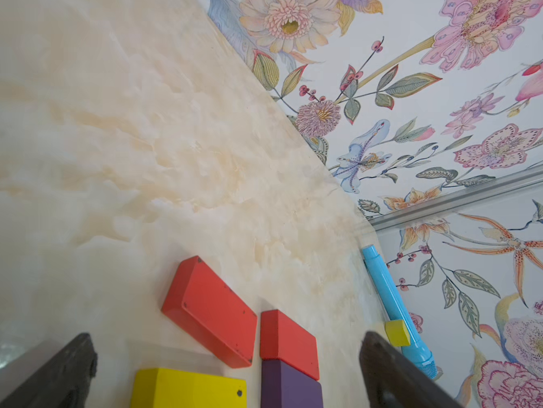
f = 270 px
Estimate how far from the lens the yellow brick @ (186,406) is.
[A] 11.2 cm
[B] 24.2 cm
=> [A] 11.2 cm
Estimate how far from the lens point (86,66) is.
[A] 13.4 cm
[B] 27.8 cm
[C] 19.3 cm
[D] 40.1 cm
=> [A] 13.4 cm
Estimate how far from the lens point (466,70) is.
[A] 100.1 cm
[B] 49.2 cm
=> [B] 49.2 cm
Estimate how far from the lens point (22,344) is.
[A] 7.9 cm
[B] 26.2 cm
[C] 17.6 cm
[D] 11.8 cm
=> [A] 7.9 cm
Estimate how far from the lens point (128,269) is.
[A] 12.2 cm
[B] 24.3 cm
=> [A] 12.2 cm
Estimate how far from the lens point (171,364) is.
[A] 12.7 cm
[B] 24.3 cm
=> [A] 12.7 cm
